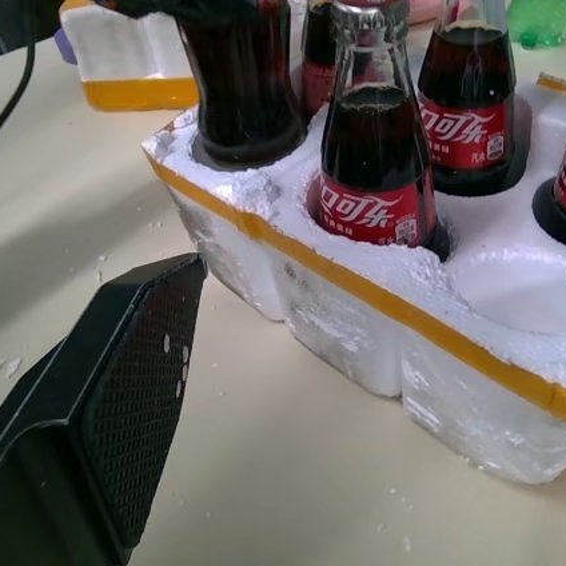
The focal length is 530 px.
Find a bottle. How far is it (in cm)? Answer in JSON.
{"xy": [467, 79], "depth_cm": 24.0}
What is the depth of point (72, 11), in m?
0.47
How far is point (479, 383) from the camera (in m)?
0.18
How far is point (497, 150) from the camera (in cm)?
26.1
